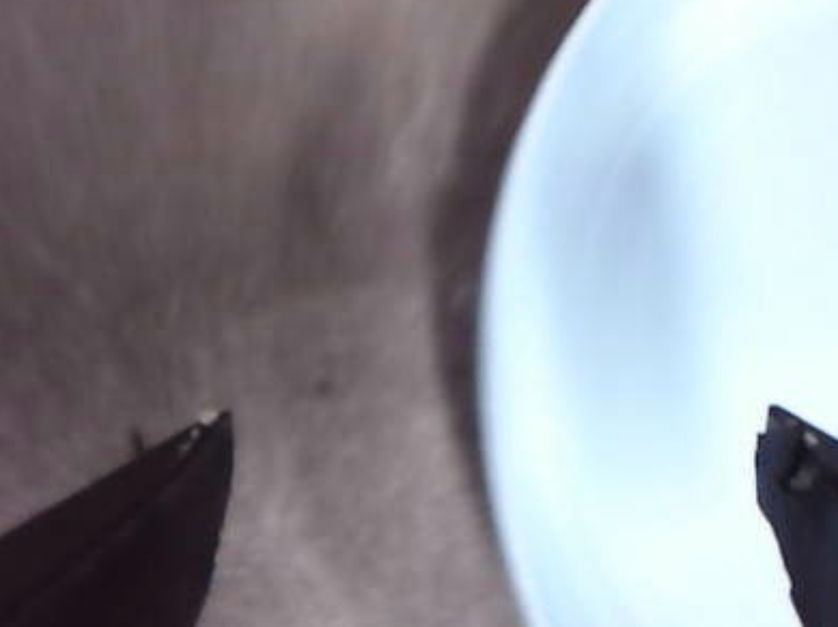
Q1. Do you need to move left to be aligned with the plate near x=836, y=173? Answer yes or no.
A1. no

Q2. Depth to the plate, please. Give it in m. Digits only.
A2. 0.203

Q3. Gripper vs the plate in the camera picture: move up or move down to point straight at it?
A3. up

